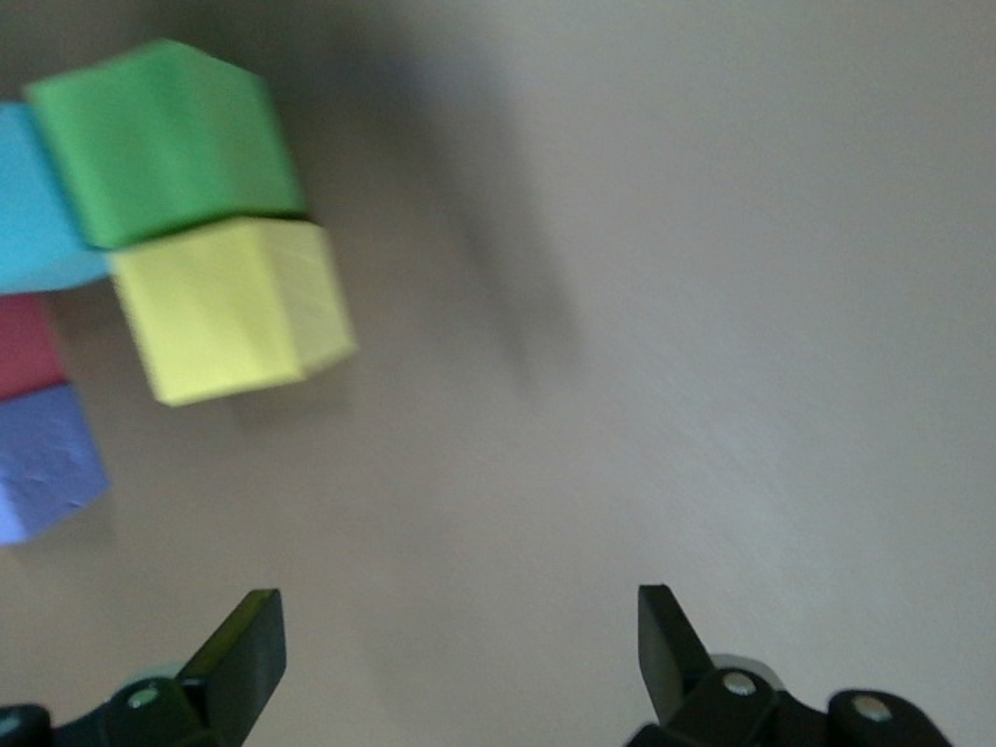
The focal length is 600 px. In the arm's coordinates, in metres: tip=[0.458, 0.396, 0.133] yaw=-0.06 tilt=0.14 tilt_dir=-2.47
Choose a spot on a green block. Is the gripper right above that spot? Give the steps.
Green block: pixel (164, 139)
Where the gripper would land: (506, 441)
Offset right in the picture ~ -0.118 m
Offset up in the picture ~ 0.133 m
Picture right, in the arm's axes = (cos(yaw), sin(yaw)) = (cos(-0.06), sin(-0.06)) = (0.998, -0.060)
Picture up, in the arm's axes = (-sin(yaw), cos(yaw)) = (0.060, 0.998)
Move = offset right * picture right + offset up * picture up = -0.118 * (0.998, -0.060) + 0.133 * (0.060, 0.998) = (-0.110, 0.140) m
Goal = tip + move = (0.458, 0.396) + (-0.110, 0.140) = (0.348, 0.536) m
Length of the move = sqrt((-0.110)**2 + 0.140**2) = 0.178 m
Lined up (within 0.02 m)? 0.178 >= 0.02, so no
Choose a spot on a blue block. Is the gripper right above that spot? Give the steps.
Blue block: pixel (53, 473)
Where the gripper would land: (506, 441)
Offset right in the picture ~ -0.217 m
Offset up in the picture ~ -0.012 m
Picture right, in the arm's axes = (cos(yaw), sin(yaw)) = (cos(-0.06), sin(-0.06)) = (0.998, -0.060)
Picture up, in the arm's axes = (-sin(yaw), cos(yaw)) = (0.060, 0.998)
Move = offset right * picture right + offset up * picture up = -0.217 * (0.998, -0.060) + (-0.012) * (0.060, 0.998) = (-0.217, 0.001) m
Goal = tip + move = (0.458, 0.396) + (-0.217, 0.001) = (0.241, 0.397) m
Length of the move = sqrt((-0.217)**2 + 0.001**2) = 0.217 m
Lined up (within 0.02 m)? 0.217 >= 0.02, so no
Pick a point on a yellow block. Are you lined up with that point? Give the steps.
Yellow block: pixel (234, 304)
Where the gripper would land: (506, 441)
Offset right in the picture ~ -0.093 m
Offset up in the picture ~ 0.074 m
Picture right, in the arm's axes = (cos(yaw), sin(yaw)) = (cos(-0.06), sin(-0.06)) = (0.998, -0.060)
Picture up, in the arm's axes = (-sin(yaw), cos(yaw)) = (0.060, 0.998)
Move = offset right * picture right + offset up * picture up = -0.093 * (0.998, -0.060) + 0.074 * (0.060, 0.998) = (-0.088, 0.079) m
Goal = tip + move = (0.458, 0.396) + (-0.088, 0.079) = (0.370, 0.475) m
Length of the move = sqrt((-0.088)**2 + 0.079**2) = 0.118 m
Lined up (within 0.02 m)? 0.118 >= 0.02, so no
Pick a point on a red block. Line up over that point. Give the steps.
Red block: pixel (28, 357)
Where the gripper would land: (506, 441)
Offset right in the picture ~ -0.230 m
Offset up in the picture ~ 0.043 m
Picture right, in the arm's axes = (cos(yaw), sin(yaw)) = (cos(-0.06), sin(-0.06)) = (0.998, -0.060)
Picture up, in the arm's axes = (-sin(yaw), cos(yaw)) = (0.060, 0.998)
Move = offset right * picture right + offset up * picture up = -0.230 * (0.998, -0.060) + 0.043 * (0.060, 0.998) = (-0.227, 0.057) m
Goal = tip + move = (0.458, 0.396) + (-0.227, 0.057) = (0.231, 0.453) m
Length of the move = sqrt((-0.227)**2 + 0.057**2) = 0.234 m
Already lined up (within 0.02 m)? 0.234 >= 0.02, so no
